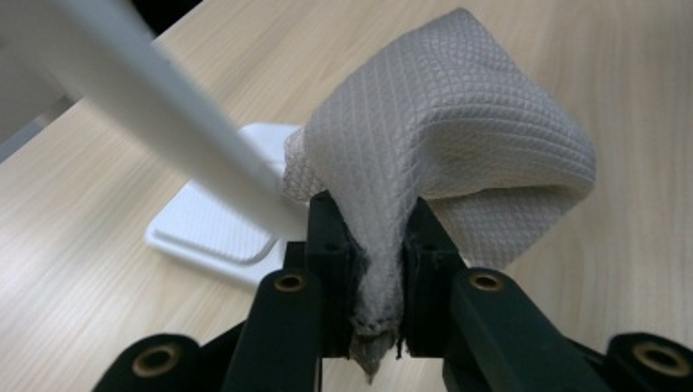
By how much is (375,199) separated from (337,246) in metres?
0.015

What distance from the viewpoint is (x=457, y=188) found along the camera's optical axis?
0.361 feet

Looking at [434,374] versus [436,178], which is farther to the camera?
[434,374]

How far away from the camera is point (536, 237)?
13.1 centimetres

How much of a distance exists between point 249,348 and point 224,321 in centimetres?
16.1

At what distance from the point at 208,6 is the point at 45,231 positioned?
0.438 meters

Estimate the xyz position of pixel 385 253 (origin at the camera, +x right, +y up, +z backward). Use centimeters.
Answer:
(0.8, -1.2, -8.4)

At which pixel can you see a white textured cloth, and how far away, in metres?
(455,131), 0.093 metres

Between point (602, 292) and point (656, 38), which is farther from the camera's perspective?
point (656, 38)

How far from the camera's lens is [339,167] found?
0.095 meters

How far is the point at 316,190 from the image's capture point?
0.126 metres

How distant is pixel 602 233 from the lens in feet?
0.594

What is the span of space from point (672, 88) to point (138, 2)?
5.274 ft

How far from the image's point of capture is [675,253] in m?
0.167

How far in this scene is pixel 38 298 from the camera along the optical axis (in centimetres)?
25.1

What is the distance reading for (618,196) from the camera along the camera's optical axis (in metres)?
0.191

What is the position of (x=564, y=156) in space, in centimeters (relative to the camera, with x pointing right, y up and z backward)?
(5.9, 1.1, -10.7)

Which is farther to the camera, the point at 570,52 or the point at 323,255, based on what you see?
the point at 570,52
